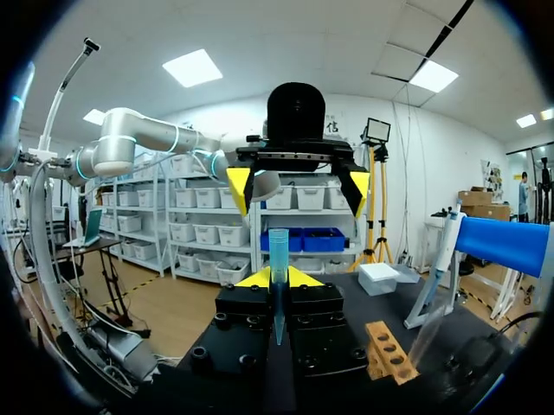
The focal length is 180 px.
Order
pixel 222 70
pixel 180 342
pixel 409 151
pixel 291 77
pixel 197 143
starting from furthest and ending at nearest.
pixel 409 151 → pixel 291 77 → pixel 222 70 → pixel 180 342 → pixel 197 143

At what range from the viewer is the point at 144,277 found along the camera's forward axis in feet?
6.001

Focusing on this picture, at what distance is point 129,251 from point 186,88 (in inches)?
103.60

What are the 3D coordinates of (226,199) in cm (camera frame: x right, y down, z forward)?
(-59.9, -3.2, 195.3)

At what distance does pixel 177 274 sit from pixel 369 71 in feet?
11.754

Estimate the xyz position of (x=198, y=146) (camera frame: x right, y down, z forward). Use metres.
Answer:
(-0.308, -0.209, 0.615)

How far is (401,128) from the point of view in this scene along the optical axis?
2.181 meters

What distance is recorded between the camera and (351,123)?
7.443ft

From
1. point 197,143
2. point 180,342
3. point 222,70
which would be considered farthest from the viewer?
point 222,70

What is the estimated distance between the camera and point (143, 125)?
37.4 cm

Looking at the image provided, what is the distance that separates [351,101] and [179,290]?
3.421 m

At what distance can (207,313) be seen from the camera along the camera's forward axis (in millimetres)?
1379

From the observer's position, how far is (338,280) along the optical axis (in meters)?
0.608

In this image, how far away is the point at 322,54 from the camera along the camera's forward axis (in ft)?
4.859

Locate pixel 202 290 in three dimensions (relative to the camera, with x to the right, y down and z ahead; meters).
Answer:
(-0.901, 1.030, 1.801)

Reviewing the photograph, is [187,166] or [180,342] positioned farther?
[187,166]

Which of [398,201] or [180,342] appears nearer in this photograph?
[180,342]

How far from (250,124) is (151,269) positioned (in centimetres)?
266.9

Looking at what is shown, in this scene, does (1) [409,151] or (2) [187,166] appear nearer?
(2) [187,166]

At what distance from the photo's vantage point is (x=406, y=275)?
510 mm

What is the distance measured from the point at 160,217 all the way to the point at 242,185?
302.3 cm

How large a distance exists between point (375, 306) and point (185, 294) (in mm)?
1985

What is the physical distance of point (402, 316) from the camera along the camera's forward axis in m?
0.323
